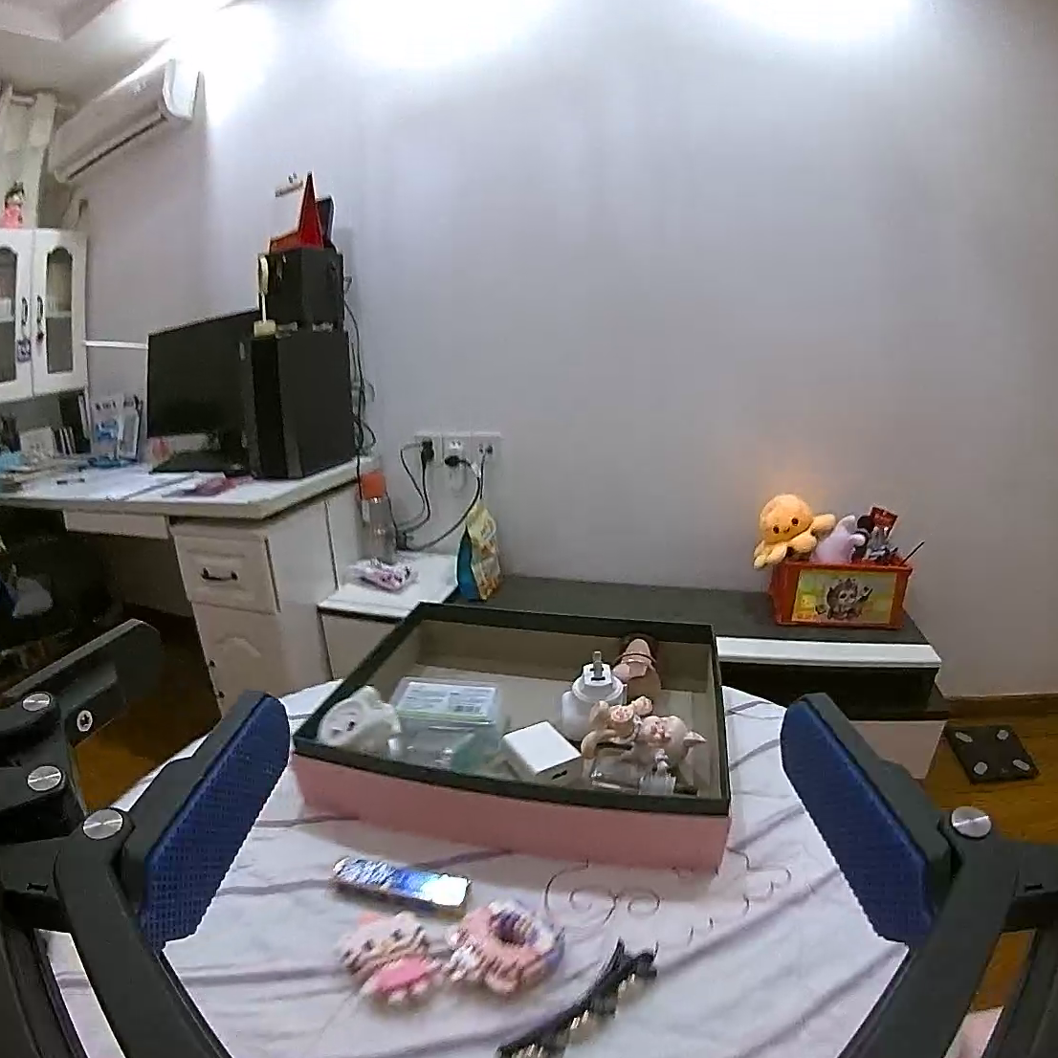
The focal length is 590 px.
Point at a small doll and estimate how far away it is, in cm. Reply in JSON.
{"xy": [385, 954], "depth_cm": 22.2}
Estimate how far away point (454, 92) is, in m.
1.268
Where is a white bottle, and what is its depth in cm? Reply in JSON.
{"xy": [598, 686], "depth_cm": 40.7}
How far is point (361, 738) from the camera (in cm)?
34.2
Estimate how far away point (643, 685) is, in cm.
48.0
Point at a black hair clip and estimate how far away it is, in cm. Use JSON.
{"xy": [625, 971], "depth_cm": 22.2}
